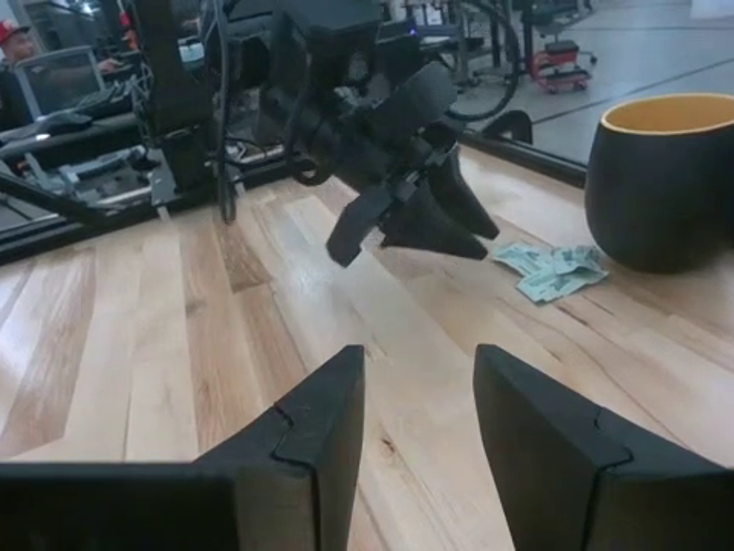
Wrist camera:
estimated 3D distance, pixel (237, 39) to pixel (251, 288): 21 cm
pixel (387, 326) depth: 37 cm
sensor-to-pixel (22, 46) distance: 321 cm
distance pixel (31, 420) to pixel (560, 104): 361 cm
distance camera to pixel (251, 288): 46 cm
more distant of pixel (237, 39) / pixel (560, 104): Pixel (560, 104)
